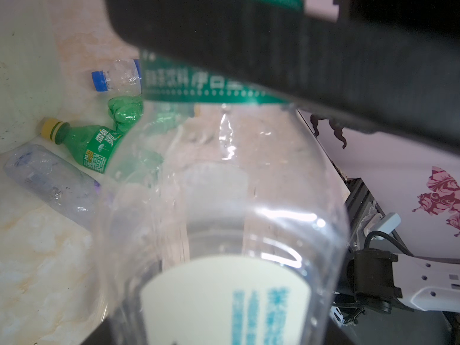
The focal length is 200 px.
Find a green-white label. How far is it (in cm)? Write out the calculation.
Location: (103, 143)
Edge pixels: (88, 143), (110, 154)
Size in the image = √((110 − 88)² + (154 − 143)²) = 25 px
Actual size ≈ 3.2 cm
Distance from the camera = focal length × actual size ÷ size in the image = 200 × 3.2 ÷ 25 = 25.6 cm
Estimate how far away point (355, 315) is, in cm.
42.6
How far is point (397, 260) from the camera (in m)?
0.317
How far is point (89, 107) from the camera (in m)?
0.339
